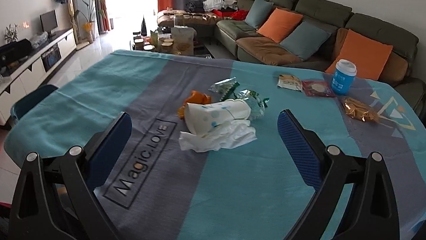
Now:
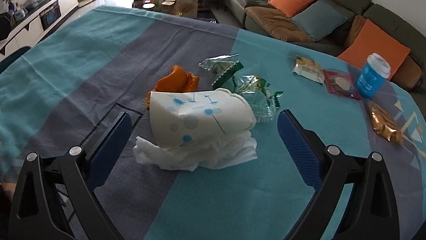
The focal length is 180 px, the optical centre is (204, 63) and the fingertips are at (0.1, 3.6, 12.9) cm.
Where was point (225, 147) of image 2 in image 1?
[236, 131]
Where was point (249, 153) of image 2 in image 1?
[251, 135]
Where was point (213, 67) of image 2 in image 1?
[219, 89]
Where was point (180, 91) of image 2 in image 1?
[202, 104]
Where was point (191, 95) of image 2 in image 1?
[209, 105]
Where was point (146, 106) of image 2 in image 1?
[180, 117]
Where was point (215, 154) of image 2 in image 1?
[230, 136]
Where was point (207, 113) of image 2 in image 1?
[223, 108]
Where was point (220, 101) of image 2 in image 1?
[229, 102]
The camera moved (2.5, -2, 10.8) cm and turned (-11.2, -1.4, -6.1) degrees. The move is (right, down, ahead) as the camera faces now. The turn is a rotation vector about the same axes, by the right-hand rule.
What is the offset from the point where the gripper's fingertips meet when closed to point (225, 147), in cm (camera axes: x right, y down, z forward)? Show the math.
Same point in image 1: (236, 131)
Lens distortion: small
Without the rotation = (236, 131) rotated by (11.2, 1.4, 6.1) degrees = (233, 96)
Shift in y = 96 - 147 = -51 px
Pixels from centre = 96 - 63 = 33 px
Depth = (focal length * move down - pixels from centre * move ahead) / shift = (180 * (-2) - 33 * 10.8) / (-51) = (-360 - 356.4) / (-51) = -716.4 / (-51) = 14.0 cm
Right of the camera ≈ 1.9 cm
Down from the camera ≈ 7.1 cm
Offset = (right, down, depth) - fingertips = (1.9, 7.1, 14.0) - (0.1, 3.6, 12.9) = (1.8, 3.5, 1.1) cm
Between the fingers? no
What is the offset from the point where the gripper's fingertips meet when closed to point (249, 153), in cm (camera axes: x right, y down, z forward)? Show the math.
Same point in image 1: (251, 135)
Lens distortion: large, but it has little effect on this depth
Without the rotation = (251, 135) rotated by (11.2, 1.4, 6.1) degrees = (247, 102)
Shift in y = 102 - 153 = -51 px
Pixels from centre = 102 - 63 = 39 px
Depth = (focal length * move down - pixels from centre * move ahead) / shift = (180 * (-2) - 39 * 10.8) / (-51) = (-360 - 421.2) / (-51) = -781.2 / (-51) = 15.3 cm
Right of the camera ≈ 4.4 cm
Down from the camera ≈ 8.5 cm
Offset = (right, down, depth) - fingertips = (4.4, 8.5, 15.3) - (0.1, 3.6, 12.9) = (4.3, 4.9, 2.4) cm
Between the fingers? no
